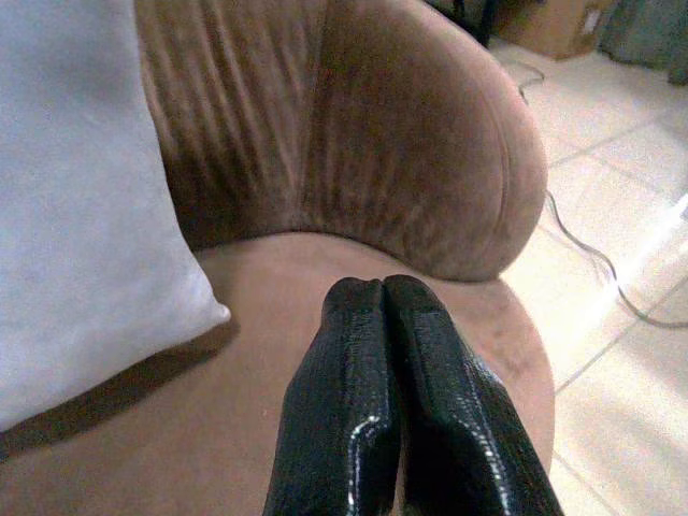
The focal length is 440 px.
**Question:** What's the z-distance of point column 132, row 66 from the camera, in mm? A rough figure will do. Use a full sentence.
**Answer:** Along the camera's viewing axis, point column 132, row 66 is 294 mm out.

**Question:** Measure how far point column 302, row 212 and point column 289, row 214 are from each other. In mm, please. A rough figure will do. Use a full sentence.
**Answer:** The segment joining point column 302, row 212 and point column 289, row 214 has a length of 19 mm.

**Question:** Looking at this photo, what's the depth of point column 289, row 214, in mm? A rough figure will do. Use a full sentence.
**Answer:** The distance between the lens and point column 289, row 214 is 641 mm.

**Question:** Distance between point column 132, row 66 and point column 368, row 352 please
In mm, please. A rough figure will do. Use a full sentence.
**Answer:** The actual distance between point column 132, row 66 and point column 368, row 352 is close to 307 mm.

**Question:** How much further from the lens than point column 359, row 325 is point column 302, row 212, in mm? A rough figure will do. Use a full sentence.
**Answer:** The depth offset of point column 302, row 212 relative to point column 359, row 325 is 575 mm.

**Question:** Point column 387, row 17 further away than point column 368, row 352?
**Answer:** Yes

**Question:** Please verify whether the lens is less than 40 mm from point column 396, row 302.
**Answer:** No

